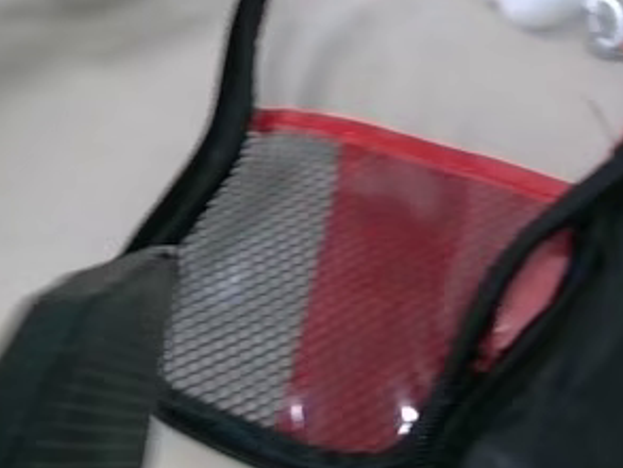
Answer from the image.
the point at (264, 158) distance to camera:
31.0cm
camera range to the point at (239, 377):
25.6cm
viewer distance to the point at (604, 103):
30.9cm
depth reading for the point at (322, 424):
24.1cm
